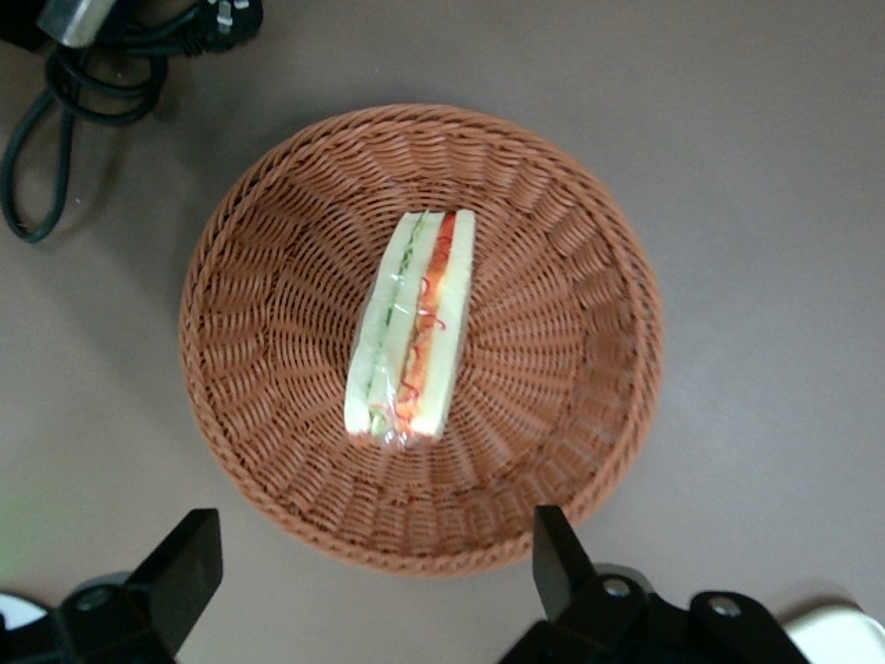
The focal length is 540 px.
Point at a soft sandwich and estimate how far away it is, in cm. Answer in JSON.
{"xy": [411, 325], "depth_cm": 27.9}
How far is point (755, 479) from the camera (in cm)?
38.4
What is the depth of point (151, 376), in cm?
39.5
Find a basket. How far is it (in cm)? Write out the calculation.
Pixel: (581, 417)
Edge pixels: (219, 460), (621, 216)
Size in pixels = √((621 − 219)² + (460 − 216)²) = 470 px
Physical size ≈ 28.9 cm
Distance from the camera = focal length × physical size / size in pixels = 540 × 28.9 / 470 = 33.2 cm
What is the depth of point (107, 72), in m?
0.346
